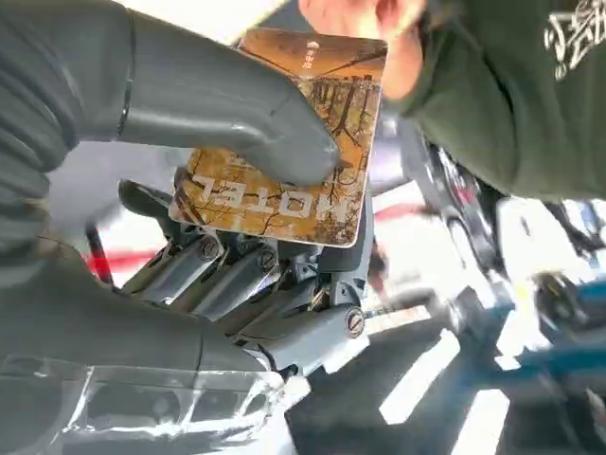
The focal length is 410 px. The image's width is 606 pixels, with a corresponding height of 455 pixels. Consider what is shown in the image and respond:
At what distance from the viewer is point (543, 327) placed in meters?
2.00

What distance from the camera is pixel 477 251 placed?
6.551 ft

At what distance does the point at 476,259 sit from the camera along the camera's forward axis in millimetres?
2004

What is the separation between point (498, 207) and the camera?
6.175 feet

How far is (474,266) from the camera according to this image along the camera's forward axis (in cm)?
202.3
